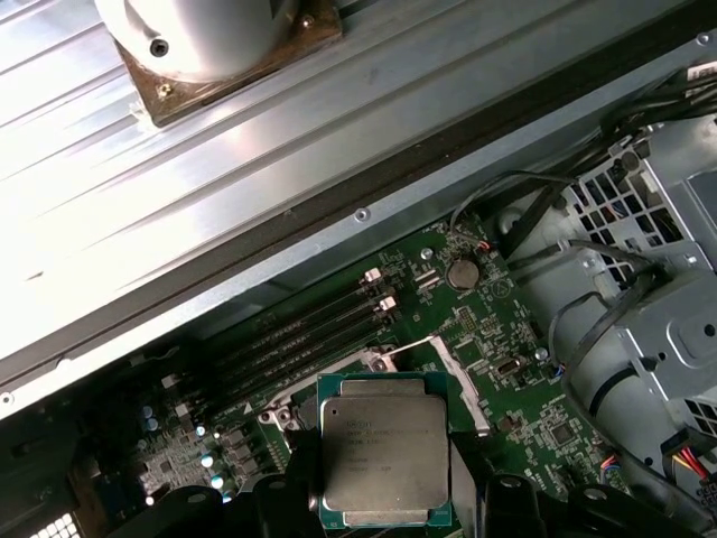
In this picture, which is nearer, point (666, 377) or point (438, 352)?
point (666, 377)

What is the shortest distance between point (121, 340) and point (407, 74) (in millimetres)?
264

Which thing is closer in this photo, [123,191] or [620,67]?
[620,67]

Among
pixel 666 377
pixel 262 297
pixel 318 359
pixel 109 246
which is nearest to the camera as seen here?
pixel 666 377

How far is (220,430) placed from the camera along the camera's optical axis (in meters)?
0.294

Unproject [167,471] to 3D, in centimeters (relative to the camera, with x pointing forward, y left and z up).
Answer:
(29.2, 12.7, -13.0)

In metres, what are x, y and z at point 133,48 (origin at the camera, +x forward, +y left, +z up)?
(0.293, 0.150, 0.151)

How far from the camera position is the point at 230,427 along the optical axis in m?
0.294

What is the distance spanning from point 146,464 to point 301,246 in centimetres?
23.1

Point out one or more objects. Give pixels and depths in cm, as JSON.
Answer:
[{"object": "cpu", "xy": [384, 455], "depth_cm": 14.9}]

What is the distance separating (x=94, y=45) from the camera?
325 millimetres

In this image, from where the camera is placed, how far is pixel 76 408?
0.259 m

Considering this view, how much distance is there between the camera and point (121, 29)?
0.905 feet

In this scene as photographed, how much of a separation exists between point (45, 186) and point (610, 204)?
1.270ft

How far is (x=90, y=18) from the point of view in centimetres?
32.6

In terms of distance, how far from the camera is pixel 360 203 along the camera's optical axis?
6.11 inches

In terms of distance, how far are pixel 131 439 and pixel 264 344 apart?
0.110 m

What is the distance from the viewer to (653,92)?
0.225 m
